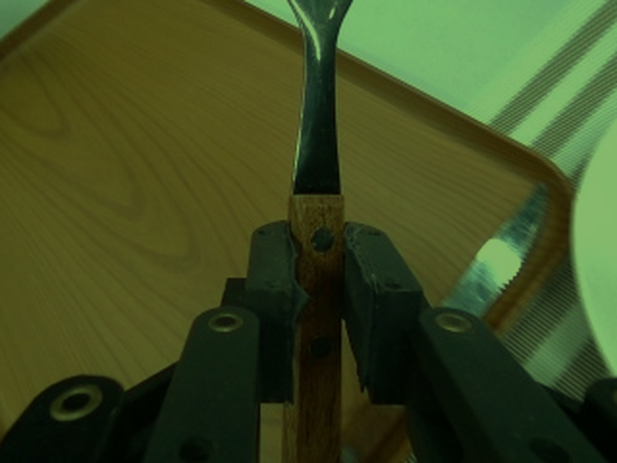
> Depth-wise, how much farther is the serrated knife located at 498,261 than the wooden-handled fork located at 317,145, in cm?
9.2 centimeters
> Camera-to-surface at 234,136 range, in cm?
23.8 centimeters
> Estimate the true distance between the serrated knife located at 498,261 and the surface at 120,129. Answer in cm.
22.3 centimeters
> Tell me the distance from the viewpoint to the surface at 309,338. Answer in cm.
9.4 centimeters
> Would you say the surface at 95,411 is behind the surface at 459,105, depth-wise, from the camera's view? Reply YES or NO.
NO
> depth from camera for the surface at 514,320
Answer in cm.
16.7 centimeters
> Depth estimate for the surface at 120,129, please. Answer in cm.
25.3 centimeters
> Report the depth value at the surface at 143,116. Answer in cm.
25.5 centimeters
